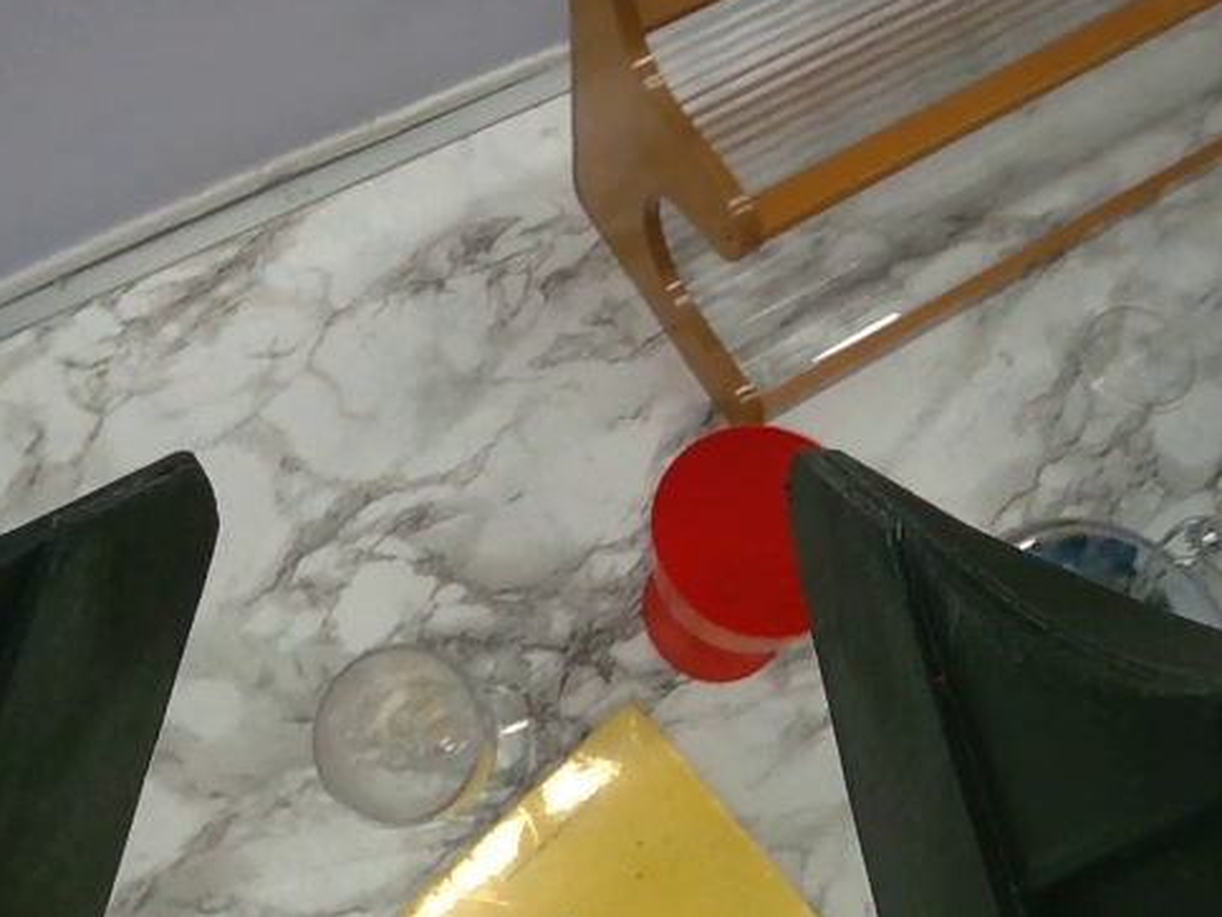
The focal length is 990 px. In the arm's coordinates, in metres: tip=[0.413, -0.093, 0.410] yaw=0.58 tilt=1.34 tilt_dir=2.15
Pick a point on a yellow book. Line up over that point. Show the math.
Yellow book: at (619, 852)
Where the gripper would land: (553, 731)
Error right in the image: about 0.031 m
Error up in the image: about -0.055 m
Image right, in the arm's axes = (cos(yaw), sin(yaw)) = (cos(0.58), sin(0.58)) = (0.836, 0.548)
Image up, in the arm's axes = (-sin(yaw), cos(yaw)) = (-0.548, 0.836)
Move = error right * image right + error up * image up = 0.031 * (0.836, 0.548) + (-0.055) * (-0.548, 0.836) = (0.056, -0.029) m
New position = tip + move = (0.413, -0.093) + (0.056, -0.029) = (0.469, -0.122) m
Length of the move = sqrt(0.056^2 + (-0.029)^2) = 0.063 m
Already lined up (within 0.02 m)? 0.063 >= 0.02, so no
